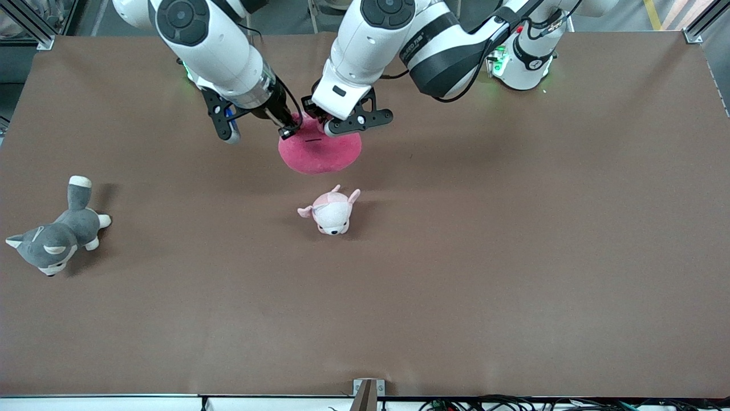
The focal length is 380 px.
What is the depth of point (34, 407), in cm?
96.6
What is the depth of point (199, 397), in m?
0.961
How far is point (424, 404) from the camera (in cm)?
95.9
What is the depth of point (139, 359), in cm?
99.5
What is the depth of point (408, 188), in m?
1.156
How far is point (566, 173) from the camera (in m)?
1.167
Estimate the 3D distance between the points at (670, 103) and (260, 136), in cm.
136.5
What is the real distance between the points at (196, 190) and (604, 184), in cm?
126.1
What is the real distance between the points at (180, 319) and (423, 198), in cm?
77.0
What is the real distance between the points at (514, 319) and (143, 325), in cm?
101.0
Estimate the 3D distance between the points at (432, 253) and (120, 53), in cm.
131.3
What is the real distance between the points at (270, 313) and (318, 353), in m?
0.172
